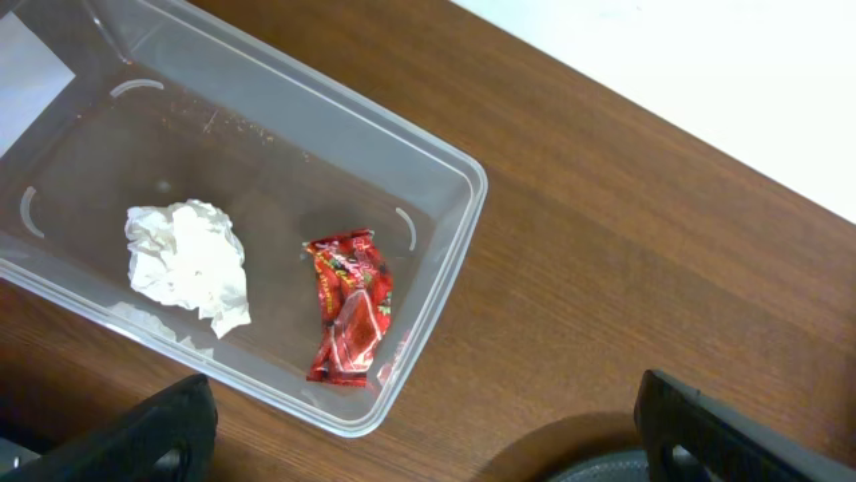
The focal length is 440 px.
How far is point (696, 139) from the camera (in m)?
0.46
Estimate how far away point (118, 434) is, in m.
0.07
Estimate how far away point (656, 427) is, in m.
0.09
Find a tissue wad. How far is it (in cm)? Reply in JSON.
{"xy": [185, 248], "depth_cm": 28.2}
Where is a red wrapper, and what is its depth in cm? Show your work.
Pixel: (352, 273)
Edge pixels: (349, 233), (349, 384)
Apparent span = 384 − 233 = 151 px
True span ≈ 10.9 cm
Distance = focal length × true span / apparent span = 440 × 10.9 / 151 = 31.8 cm
